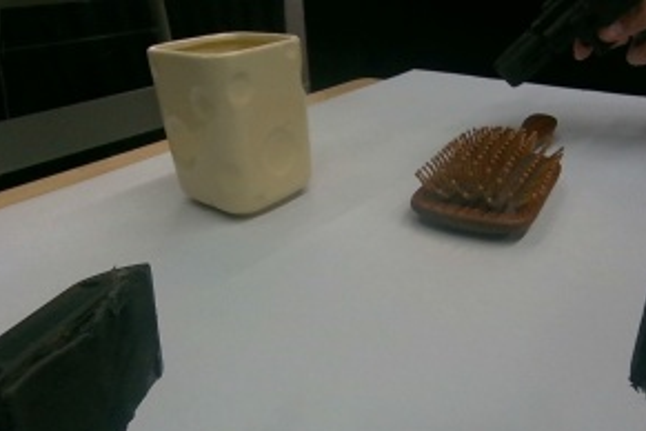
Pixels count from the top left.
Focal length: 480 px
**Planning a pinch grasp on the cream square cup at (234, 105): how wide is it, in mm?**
98 millimetres

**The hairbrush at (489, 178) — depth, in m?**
0.314 metres

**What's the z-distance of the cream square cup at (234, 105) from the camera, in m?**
0.297 metres

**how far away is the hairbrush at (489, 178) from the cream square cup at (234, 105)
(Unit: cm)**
16.9 centimetres

